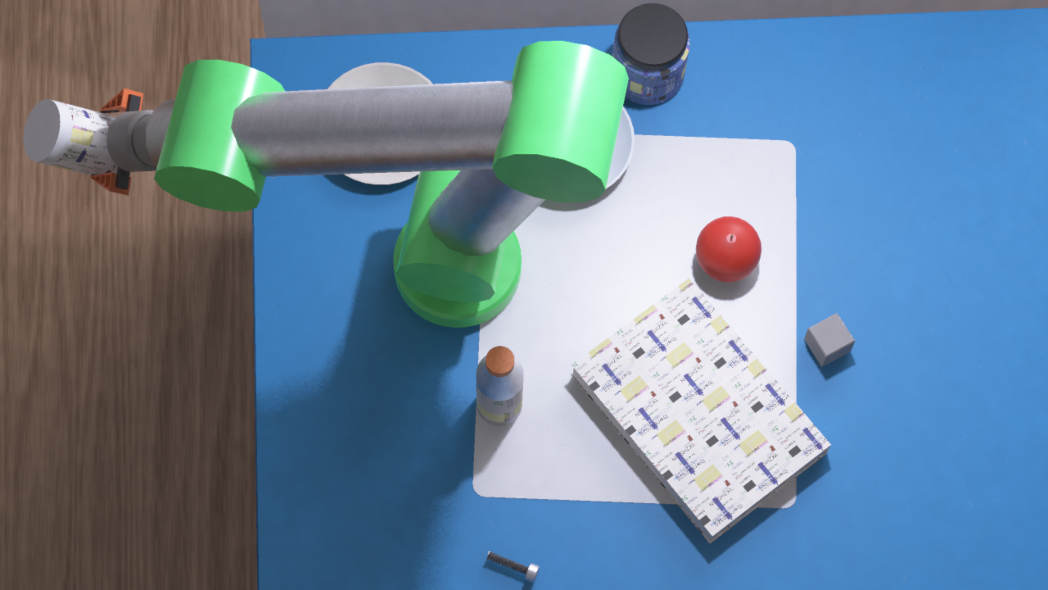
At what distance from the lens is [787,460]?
2677 mm

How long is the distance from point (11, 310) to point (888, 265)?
1.383m

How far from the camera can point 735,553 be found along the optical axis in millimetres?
2677

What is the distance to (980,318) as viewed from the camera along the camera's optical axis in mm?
2771

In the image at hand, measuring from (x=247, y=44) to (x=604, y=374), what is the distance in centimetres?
121.8

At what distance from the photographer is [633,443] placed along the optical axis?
2700mm

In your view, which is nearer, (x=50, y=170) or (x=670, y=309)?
(x=670, y=309)

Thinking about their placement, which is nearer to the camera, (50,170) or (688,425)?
(688,425)

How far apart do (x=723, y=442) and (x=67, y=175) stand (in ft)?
4.414

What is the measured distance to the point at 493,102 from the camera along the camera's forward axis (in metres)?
2.339

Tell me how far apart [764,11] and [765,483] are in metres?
0.844

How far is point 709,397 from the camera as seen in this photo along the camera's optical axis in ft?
8.858

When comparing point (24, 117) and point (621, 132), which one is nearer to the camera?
point (621, 132)

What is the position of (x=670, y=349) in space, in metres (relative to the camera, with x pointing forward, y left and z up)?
(2.718, -0.160, -0.059)

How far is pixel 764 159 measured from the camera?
9.290 ft

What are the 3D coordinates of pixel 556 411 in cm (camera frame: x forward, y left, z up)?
(272.7, -3.5, -12.7)

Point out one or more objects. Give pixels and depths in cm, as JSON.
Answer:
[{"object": "book", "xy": [699, 410], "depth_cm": 269.5}]

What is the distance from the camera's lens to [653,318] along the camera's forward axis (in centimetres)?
273.0
